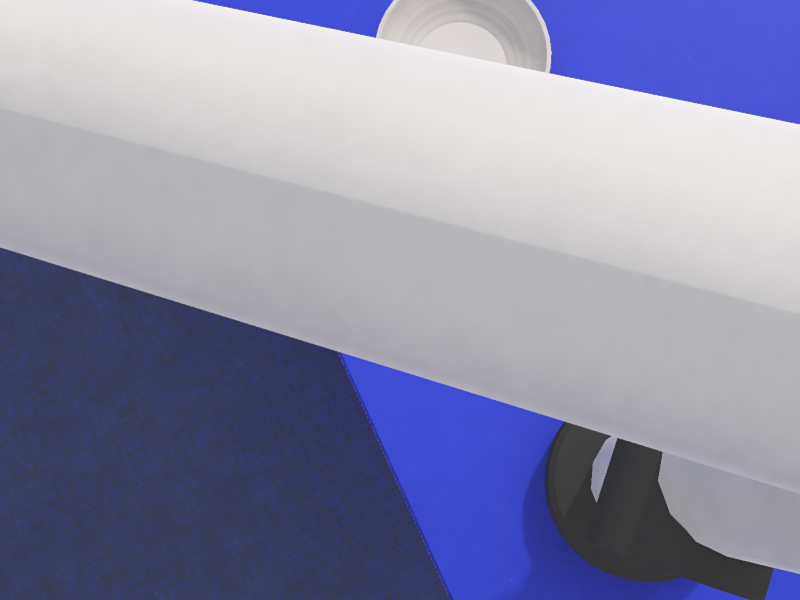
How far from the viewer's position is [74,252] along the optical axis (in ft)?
1.173

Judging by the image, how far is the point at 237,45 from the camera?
0.334 meters

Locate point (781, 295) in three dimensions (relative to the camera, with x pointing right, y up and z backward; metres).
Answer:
(0.076, 0.001, -0.270)

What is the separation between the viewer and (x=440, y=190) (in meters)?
0.299

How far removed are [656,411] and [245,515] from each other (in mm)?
1649

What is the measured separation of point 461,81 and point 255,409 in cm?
163.0

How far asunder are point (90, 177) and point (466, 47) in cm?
69.9

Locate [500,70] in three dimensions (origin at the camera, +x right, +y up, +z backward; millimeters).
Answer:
(24, 55, -322)

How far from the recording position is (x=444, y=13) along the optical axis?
1.005m

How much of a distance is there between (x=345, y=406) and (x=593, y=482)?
1.020 meters

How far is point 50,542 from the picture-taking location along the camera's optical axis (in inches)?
74.25

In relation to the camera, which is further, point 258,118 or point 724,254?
point 258,118

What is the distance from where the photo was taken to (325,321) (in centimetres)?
32.5

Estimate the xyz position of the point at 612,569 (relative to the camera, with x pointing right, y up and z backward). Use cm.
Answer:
(14.5, -18.4, -92.1)

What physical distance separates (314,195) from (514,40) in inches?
28.26

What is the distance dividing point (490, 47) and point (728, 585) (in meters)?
0.460

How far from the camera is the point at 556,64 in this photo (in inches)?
39.73

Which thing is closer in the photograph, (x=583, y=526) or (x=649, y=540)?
(x=649, y=540)

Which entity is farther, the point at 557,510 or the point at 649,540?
the point at 557,510

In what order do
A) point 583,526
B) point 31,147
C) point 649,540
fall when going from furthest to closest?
point 583,526
point 649,540
point 31,147

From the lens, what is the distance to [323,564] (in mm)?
1884

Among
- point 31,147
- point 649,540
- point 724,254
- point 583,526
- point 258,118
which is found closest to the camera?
point 724,254

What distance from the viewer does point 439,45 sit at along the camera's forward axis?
1.007 m
